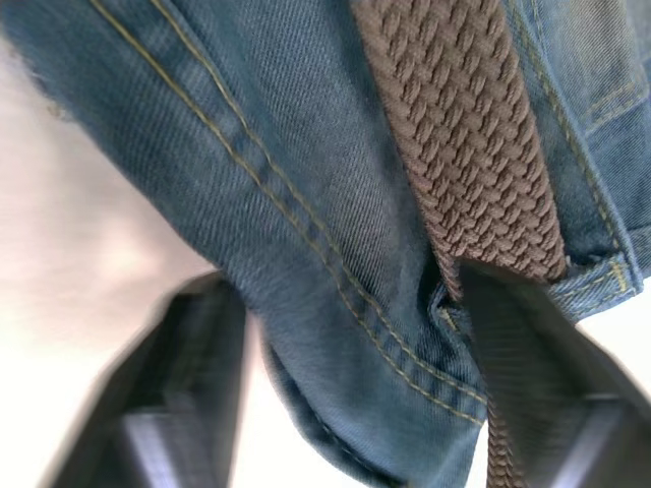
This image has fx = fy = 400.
<question>Any idea how far the point at <474, 68> is from the point at <143, 180>?
Options: 7.9 cm | 12.4 cm</question>
<answer>7.9 cm</answer>
<question>Estimate, in the real 3D scene, the distance from the point at <528, 333> to the point at <151, 240>.
Options: 2.1 cm | 8.0 cm | 4.1 cm</question>
<answer>8.0 cm</answer>
<question>I need to know which of the point at <474, 68> and the point at <616, 229> is farther from the camera.
Options: the point at <616, 229> | the point at <474, 68></question>
<answer>the point at <616, 229></answer>
<question>Could you estimate how far the point at <143, 180> is from the camera?
Options: 7.9 cm | 4.0 cm | 2.0 cm | 1.0 cm</question>
<answer>7.9 cm</answer>
<question>What is the distance between the camera and the point at <151, 240>?
Options: 9.0 cm | 16.9 cm | 4.8 cm</question>
<answer>9.0 cm</answer>
